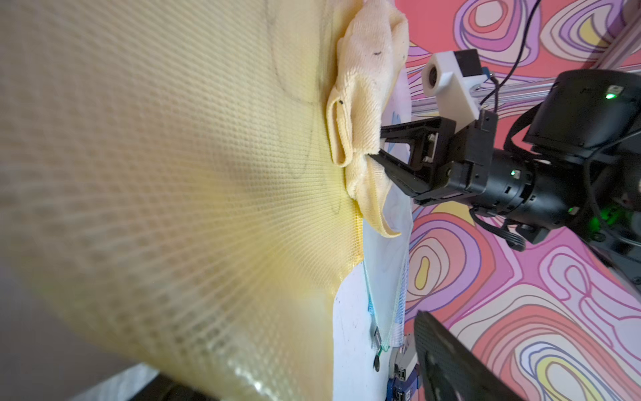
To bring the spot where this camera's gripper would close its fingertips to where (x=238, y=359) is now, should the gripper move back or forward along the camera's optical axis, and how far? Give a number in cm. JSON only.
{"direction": "back", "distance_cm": 2.4}

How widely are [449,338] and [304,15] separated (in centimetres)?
17.7

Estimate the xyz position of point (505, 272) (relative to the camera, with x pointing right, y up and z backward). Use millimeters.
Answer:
(492, -188, -598)

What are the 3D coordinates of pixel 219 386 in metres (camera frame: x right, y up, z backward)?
(-0.031, -0.054, -0.068)

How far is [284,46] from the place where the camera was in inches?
4.90

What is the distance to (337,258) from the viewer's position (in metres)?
0.201

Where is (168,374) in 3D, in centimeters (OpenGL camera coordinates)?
(-4.3, -4.6, -6.2)

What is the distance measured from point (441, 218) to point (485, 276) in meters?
0.184

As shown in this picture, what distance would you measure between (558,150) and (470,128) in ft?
0.282

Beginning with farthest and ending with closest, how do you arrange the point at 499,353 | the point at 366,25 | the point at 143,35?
the point at 499,353
the point at 366,25
the point at 143,35

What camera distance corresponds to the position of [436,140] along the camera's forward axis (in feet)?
0.673

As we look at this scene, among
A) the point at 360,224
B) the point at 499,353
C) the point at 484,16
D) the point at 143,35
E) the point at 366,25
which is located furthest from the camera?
the point at 499,353

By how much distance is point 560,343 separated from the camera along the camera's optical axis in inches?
20.57

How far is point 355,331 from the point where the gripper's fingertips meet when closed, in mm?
185

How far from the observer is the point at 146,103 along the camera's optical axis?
0.065 meters

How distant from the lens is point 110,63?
58mm

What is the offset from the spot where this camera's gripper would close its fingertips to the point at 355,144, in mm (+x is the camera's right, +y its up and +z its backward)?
(29, 92, -94)

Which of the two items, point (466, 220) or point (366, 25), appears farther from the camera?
point (466, 220)

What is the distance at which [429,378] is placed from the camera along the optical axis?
0.271 ft

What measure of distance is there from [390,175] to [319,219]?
0.315 ft

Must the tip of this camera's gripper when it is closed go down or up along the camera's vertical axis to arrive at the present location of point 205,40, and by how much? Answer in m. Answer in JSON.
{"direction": "up", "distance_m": 0.103}

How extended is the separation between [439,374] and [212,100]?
0.124 metres

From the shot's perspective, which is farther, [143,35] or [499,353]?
[499,353]

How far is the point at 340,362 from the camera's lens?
0.706 feet

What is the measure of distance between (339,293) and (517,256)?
63.6 cm

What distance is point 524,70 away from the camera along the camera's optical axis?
0.572 m

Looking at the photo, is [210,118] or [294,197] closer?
[210,118]
